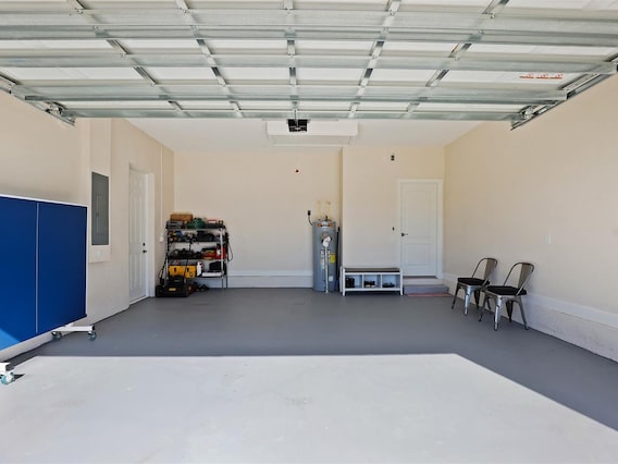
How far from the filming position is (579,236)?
3.74 meters

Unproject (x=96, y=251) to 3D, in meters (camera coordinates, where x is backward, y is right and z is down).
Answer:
(-4.44, -2.93, 0.26)

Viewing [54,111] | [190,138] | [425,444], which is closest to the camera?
[425,444]

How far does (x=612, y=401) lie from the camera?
2.53 meters

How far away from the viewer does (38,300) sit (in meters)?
3.19

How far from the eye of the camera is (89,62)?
2659mm

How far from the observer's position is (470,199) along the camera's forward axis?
6108 millimetres

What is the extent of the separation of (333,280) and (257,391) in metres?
4.62

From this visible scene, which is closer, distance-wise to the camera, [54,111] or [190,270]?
[54,111]

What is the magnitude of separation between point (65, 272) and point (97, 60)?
2285 mm

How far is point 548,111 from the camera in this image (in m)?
4.06

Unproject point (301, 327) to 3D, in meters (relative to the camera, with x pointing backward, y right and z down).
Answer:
(-4.47, -0.10, 1.30)

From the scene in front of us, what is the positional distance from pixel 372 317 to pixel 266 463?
3.41m

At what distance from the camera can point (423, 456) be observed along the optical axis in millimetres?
1878

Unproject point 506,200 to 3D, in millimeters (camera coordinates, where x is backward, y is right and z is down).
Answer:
(-5026, 3004, -472)

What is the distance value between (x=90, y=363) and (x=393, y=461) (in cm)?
290

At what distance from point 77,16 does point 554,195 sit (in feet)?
16.6

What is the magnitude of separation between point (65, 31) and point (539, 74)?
3902 millimetres

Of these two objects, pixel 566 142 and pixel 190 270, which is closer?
pixel 566 142

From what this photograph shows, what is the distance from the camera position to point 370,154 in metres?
7.16

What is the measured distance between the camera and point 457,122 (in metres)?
5.46

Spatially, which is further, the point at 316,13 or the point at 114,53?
the point at 114,53

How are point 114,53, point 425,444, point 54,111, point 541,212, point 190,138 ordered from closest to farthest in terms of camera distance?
point 425,444
point 114,53
point 54,111
point 541,212
point 190,138
